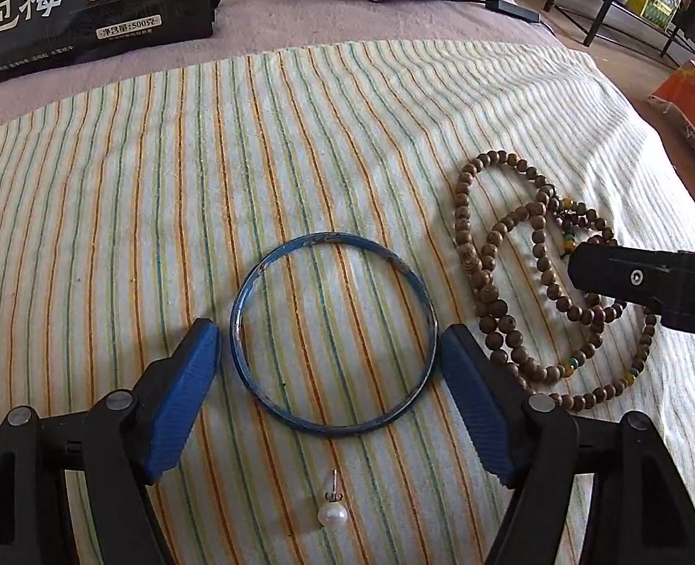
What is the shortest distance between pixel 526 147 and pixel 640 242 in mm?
93

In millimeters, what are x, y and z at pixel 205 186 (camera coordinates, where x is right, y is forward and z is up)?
(-57, 137, 38)

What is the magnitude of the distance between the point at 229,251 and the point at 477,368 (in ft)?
0.297

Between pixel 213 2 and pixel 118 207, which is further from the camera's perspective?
pixel 213 2

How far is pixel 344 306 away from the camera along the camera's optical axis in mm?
126

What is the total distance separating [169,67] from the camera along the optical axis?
0.575 ft

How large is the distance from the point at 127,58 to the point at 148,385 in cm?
21.5

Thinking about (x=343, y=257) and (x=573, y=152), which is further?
(x=573, y=152)

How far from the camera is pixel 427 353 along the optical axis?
0.124 metres

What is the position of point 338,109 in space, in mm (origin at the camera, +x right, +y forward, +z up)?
(-4, 168, 84)

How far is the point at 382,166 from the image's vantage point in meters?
0.154

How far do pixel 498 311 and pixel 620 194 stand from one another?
0.460 feet

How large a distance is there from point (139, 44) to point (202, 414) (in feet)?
0.753

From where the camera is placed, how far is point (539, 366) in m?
0.124

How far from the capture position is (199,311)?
0.117m

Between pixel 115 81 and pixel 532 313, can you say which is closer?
pixel 532 313

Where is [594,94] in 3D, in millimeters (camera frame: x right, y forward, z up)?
(210, 229, 146)

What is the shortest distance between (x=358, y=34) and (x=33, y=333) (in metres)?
0.256

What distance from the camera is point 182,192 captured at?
0.441 feet

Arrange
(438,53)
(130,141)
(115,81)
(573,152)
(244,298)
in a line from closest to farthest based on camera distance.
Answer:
(244,298) < (130,141) < (115,81) < (573,152) < (438,53)

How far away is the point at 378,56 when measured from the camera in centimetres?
19.5

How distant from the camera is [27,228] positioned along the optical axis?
0.378 feet

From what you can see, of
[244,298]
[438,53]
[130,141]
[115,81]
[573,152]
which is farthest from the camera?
[438,53]
